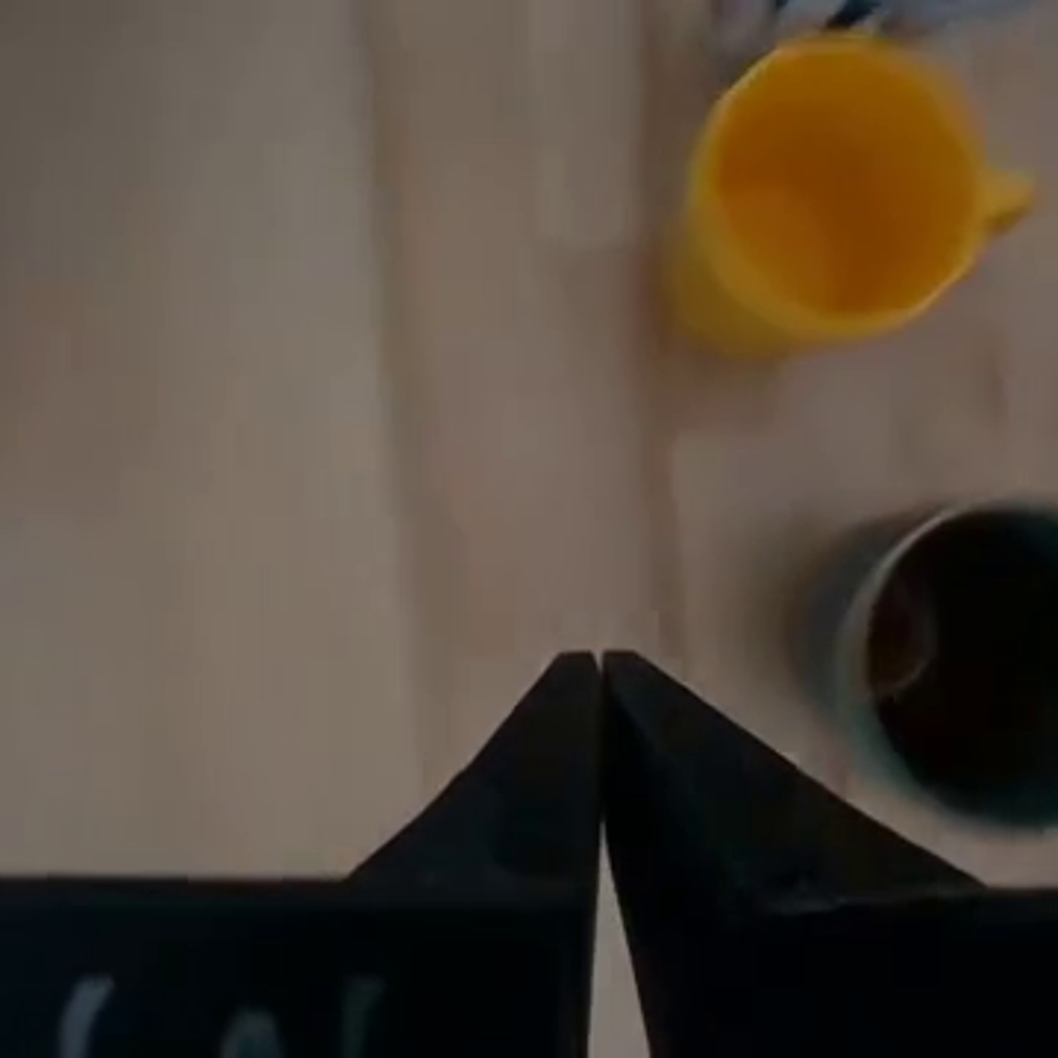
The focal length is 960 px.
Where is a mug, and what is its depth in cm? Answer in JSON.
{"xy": [847, 204], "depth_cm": 34.3}
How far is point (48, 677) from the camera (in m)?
0.359
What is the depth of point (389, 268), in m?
0.368
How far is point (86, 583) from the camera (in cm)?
36.0
